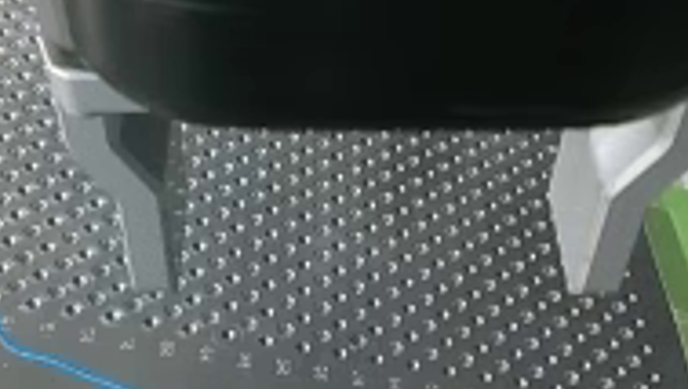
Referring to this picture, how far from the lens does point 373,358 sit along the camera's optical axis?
0.581 metres

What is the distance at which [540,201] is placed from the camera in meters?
0.715

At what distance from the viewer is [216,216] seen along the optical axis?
2.062ft

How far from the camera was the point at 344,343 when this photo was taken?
583 mm

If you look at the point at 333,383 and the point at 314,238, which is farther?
the point at 314,238

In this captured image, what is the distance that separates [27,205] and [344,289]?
180 millimetres

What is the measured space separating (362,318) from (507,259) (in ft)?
0.374

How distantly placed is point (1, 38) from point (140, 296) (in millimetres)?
228

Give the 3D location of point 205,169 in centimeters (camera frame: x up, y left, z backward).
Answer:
(1.5, 8.2, -65.6)

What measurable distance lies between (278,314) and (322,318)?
2.4cm

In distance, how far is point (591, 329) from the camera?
64.2cm

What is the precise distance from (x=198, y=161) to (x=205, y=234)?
0.061 m

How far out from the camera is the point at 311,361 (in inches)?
22.40

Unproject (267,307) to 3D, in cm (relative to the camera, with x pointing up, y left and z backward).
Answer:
(-6.0, 4.1, -58.9)

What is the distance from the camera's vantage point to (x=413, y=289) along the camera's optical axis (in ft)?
2.059

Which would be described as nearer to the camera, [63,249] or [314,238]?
[63,249]

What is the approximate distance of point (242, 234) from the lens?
0.624 metres

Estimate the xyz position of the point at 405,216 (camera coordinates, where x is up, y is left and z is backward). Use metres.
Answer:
(-0.013, -0.037, -0.671)

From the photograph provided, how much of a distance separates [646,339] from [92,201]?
326 mm

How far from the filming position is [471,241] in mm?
670
